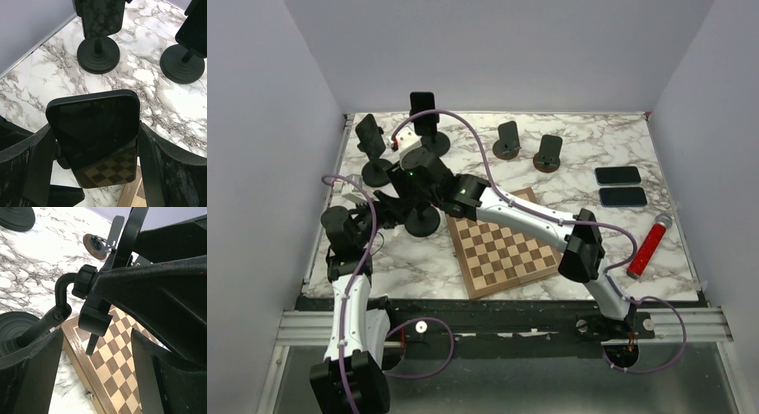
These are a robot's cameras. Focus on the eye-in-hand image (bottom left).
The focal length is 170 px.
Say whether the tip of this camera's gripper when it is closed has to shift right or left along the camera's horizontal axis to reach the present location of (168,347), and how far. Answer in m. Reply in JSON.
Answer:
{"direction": "right", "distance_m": 0.042}

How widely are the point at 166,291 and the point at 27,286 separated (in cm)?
31.1

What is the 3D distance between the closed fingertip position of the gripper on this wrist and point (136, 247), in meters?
0.085

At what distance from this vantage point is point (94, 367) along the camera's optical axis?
33.1 centimetres

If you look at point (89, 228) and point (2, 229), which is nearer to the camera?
point (2, 229)

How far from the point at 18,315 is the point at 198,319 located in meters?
0.283

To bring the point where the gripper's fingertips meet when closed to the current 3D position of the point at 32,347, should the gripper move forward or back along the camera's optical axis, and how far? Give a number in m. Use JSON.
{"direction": "back", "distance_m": 0.048}

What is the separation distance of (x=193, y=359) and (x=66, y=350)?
0.272m

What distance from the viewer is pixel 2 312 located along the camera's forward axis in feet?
0.921

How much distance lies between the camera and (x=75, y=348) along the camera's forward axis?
321mm

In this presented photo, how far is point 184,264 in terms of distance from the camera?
73 millimetres

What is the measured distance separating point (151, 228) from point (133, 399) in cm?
77.6

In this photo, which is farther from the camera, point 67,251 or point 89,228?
point 89,228

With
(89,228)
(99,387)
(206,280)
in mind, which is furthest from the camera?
(89,228)

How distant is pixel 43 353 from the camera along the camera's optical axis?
10.1cm

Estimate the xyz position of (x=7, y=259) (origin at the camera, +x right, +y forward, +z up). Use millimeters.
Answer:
(-186, 326, 100)

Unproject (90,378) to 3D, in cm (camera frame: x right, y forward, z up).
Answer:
(-2.4, 31.7, -12.8)

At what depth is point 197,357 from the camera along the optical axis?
0.090m

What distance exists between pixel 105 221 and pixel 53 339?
66.4 centimetres

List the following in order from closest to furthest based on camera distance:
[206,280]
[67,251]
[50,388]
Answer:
[206,280], [50,388], [67,251]

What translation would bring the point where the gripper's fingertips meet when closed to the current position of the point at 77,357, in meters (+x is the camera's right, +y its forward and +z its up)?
(-0.043, 0.166, -0.067)

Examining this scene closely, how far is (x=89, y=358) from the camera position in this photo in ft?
1.096

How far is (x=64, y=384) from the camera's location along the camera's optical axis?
0.304m

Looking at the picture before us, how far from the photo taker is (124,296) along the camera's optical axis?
0.305 feet

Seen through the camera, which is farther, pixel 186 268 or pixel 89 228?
pixel 89 228

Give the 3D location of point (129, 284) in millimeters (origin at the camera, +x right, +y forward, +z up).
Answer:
(13, 87, 13)
